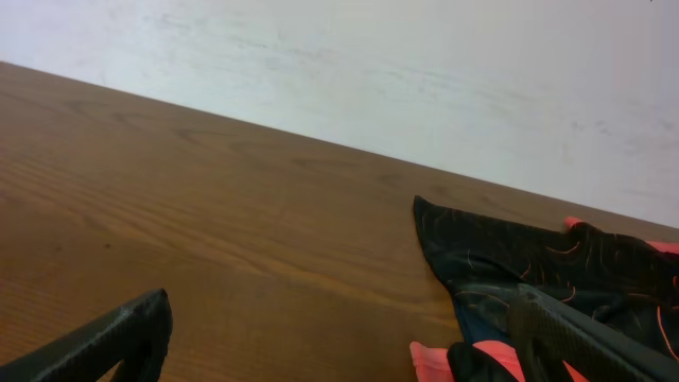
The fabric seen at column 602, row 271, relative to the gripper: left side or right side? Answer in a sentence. The lateral correction needed for the fabric seen at column 602, row 271 is to the right.
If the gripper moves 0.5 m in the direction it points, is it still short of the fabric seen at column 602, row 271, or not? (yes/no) no
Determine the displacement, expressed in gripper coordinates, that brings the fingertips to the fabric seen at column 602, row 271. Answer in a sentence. You'd move 0.299 m to the right, 0.173 m down and 0.243 m forward.
